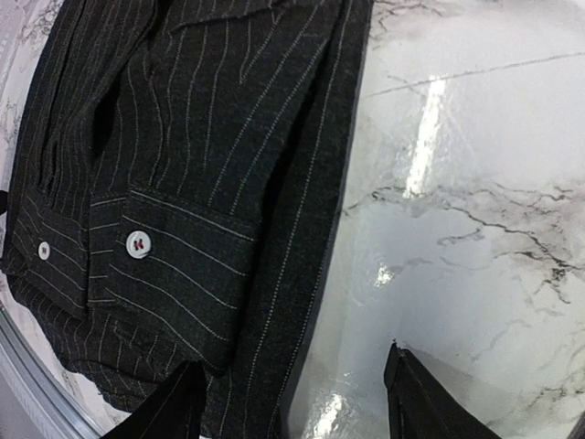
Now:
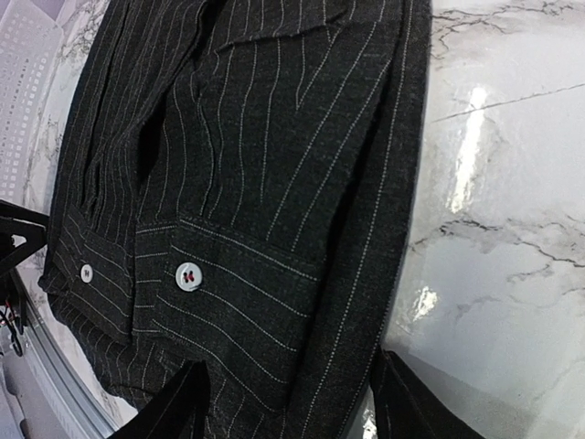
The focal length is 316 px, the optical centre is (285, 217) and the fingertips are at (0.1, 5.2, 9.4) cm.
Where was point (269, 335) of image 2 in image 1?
[211, 295]
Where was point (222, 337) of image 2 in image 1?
[170, 301]
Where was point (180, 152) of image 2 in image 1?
[132, 127]
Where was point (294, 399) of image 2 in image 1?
[238, 358]
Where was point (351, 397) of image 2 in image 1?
[290, 354]
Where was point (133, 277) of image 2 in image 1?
[88, 250]
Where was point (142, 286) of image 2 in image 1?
[95, 257]
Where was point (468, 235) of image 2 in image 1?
[399, 201]
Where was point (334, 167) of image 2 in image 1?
[270, 137]
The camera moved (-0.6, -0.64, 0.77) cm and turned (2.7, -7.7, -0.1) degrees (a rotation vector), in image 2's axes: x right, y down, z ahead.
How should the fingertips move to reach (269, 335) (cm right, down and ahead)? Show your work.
Same point in image 1: (211, 295)
Lens distortion: too large to triangulate
Depth by eye: about 9.6 cm
Right of the camera = (x - centre x) * depth / focal length = (269 - 285) * 9.6 / 316 = -0.5 cm
Down from the camera = (y - centre y) * depth / focal length = (335 - 217) * 9.6 / 316 = 3.6 cm
Offset = (right, down, depth) - fingertips = (-0.5, 3.6, 9.6) - (0.1, 5.2, 9.4) = (-0.6, -1.6, 0.2) cm
Is that point where the fingertips would close? maybe
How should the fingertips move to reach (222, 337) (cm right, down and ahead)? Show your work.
Same point in image 1: (170, 301)
Lens distortion: too large to triangulate
Depth by eye: about 11.0 cm
Right of the camera: about -2.3 cm
Down from the camera: about 4.5 cm
Offset = (right, down, depth) - fingertips = (-2.3, 4.5, 11.0) - (0.1, 5.2, 9.4) = (-2.4, -0.7, 1.6) cm
Is that point where the fingertips would close? no
